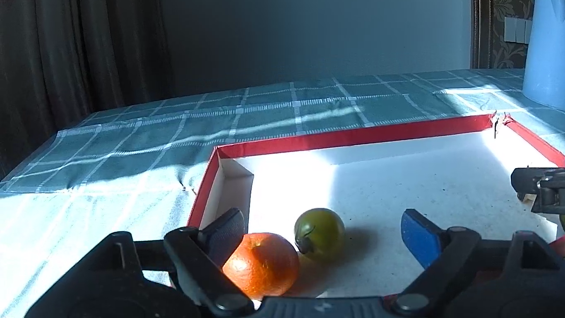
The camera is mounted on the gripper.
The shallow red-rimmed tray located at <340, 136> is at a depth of 12.1 in.
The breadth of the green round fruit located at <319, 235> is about 1.3 in.
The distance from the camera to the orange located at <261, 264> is 6.1 in.
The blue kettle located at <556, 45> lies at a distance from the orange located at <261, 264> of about 22.4 in.
